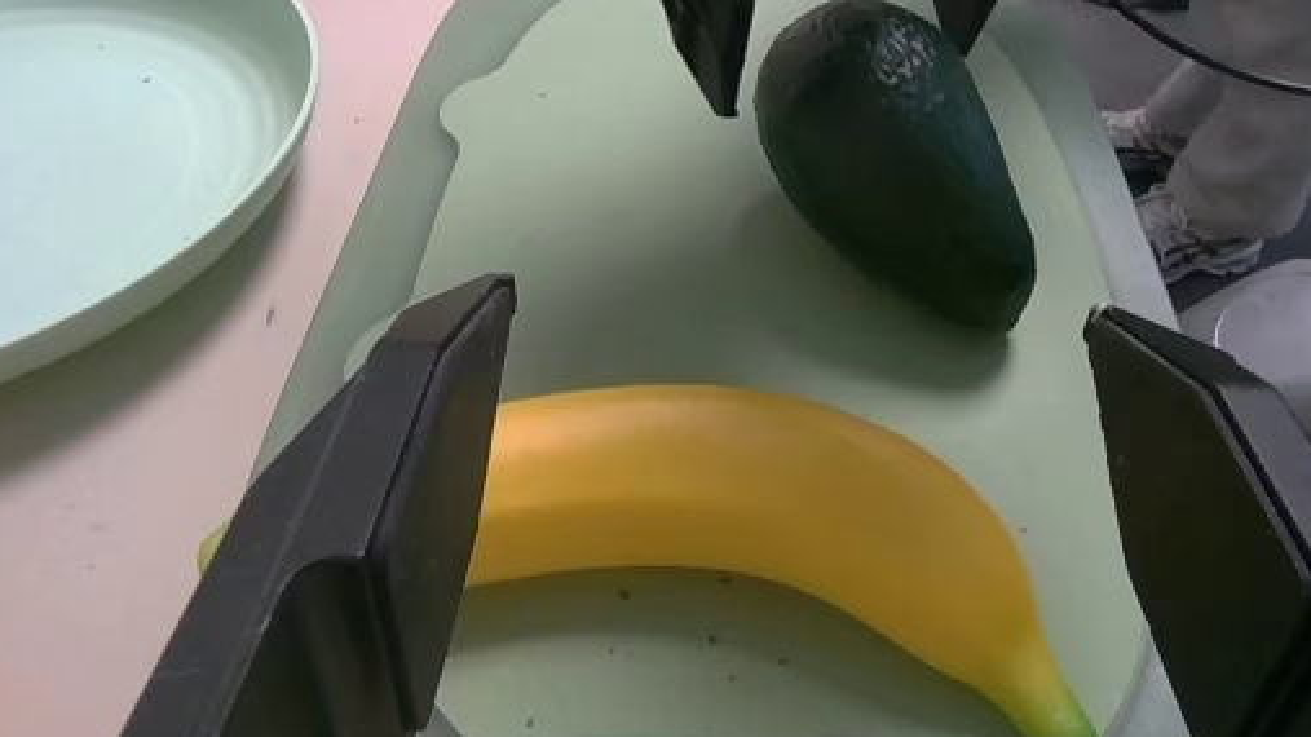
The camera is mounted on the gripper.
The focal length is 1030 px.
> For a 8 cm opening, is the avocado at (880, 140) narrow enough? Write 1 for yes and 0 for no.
1
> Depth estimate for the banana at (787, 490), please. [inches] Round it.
It's about 8 in away.
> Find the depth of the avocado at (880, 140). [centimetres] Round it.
The avocado at (880, 140) sits about 26 cm away.
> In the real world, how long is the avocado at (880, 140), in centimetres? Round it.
It's about 9 cm long.
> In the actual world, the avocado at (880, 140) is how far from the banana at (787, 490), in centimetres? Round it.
Around 10 cm, point to point.
